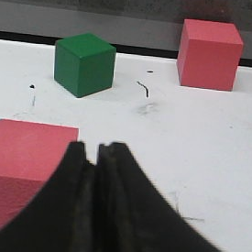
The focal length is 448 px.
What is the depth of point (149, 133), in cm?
43.6
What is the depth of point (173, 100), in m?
0.493
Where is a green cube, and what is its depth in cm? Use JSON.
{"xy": [84, 64], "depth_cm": 46.4}
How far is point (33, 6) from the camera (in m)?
0.576
